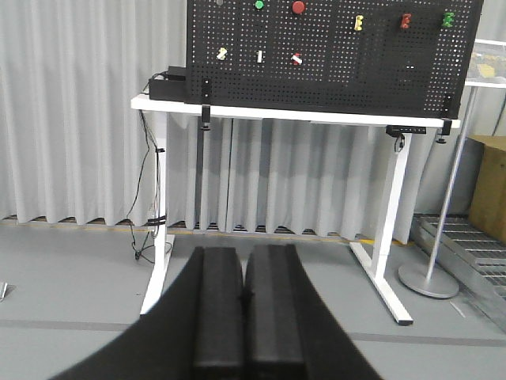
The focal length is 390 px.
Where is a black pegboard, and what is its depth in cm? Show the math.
Location: (383, 69)
Endpoints: (186, 59), (469, 59)
Span in pixels = 469 − 186 = 283 px
Physical span ≈ 97.9 cm
Distance = focal length × physical span / span in pixels = 390 × 97.9 / 283 = 134.9 cm
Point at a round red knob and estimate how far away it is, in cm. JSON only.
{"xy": [297, 11], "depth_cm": 126.2}
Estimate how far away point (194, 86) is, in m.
1.344
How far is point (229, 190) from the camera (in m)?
2.171
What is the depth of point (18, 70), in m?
1.978
